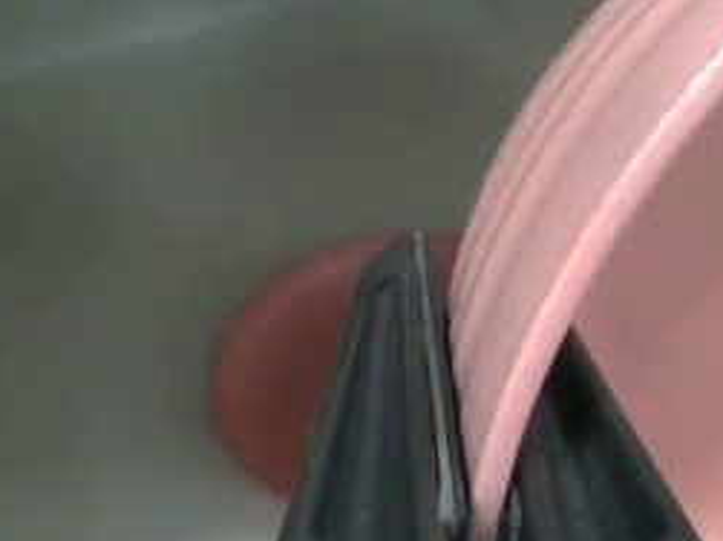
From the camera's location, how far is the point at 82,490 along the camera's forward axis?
34.7 cm

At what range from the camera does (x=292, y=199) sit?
48.5cm

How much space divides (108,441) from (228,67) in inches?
11.43

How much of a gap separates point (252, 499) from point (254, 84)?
0.30m

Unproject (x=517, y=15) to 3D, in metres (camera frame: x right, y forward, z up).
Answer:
(0.101, 0.628, 0.166)

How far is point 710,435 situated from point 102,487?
9.98 inches

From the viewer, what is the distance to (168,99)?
555 millimetres

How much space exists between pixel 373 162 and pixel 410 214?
0.05 meters

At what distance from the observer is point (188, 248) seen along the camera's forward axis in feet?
1.49

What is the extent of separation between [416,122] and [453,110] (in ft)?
0.09

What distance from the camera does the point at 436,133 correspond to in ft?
1.74

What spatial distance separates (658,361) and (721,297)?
1.4cm

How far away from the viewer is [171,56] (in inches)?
23.30

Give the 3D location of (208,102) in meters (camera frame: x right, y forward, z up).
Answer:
(-0.088, 0.554, 0.096)

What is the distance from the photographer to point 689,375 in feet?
0.49

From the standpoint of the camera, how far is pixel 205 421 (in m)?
0.37

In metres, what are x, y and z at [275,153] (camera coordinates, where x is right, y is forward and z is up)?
(-0.047, 0.517, 0.062)

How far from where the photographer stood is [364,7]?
646 millimetres
